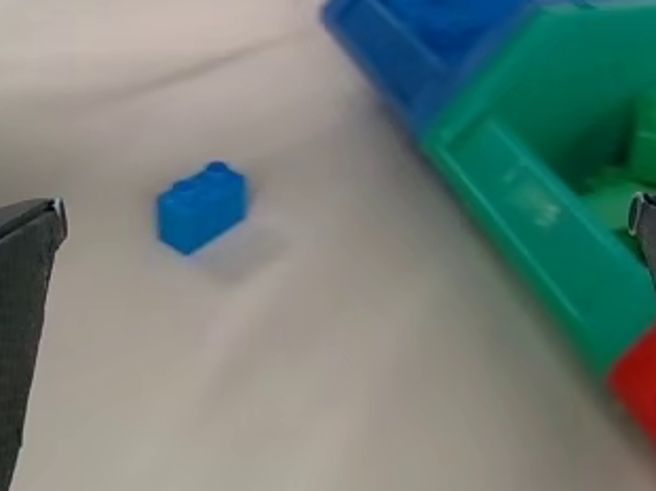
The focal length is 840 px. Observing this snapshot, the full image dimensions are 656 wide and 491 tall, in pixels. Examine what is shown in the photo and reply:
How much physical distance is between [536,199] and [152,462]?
13.5 cm

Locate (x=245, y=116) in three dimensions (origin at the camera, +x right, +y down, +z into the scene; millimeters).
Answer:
(-35, -56, 354)

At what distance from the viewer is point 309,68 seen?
38.9cm

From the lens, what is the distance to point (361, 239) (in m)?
0.295

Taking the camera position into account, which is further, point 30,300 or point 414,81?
point 414,81

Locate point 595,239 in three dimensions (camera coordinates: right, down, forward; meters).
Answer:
(0.075, -0.002, 0.236)

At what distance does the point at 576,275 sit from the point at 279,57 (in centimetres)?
21.0

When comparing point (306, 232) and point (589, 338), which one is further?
point (306, 232)

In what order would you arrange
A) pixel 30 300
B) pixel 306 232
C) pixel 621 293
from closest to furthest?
1. pixel 30 300
2. pixel 621 293
3. pixel 306 232

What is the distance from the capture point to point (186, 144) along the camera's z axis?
337 mm

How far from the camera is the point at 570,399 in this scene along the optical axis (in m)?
0.240

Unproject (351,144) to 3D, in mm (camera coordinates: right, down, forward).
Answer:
(9, -42, 341)

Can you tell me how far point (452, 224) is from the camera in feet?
0.993

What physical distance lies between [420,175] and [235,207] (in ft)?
0.251

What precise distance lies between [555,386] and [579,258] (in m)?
0.037

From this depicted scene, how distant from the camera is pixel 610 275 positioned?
0.228m

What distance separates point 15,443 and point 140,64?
1.052 feet

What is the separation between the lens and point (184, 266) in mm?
281

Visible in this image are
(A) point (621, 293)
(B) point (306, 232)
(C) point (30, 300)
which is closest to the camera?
(C) point (30, 300)

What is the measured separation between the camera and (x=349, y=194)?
31.4 centimetres

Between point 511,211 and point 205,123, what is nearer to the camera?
point 511,211

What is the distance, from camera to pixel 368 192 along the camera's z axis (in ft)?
1.036

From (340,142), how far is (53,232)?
0.833 feet
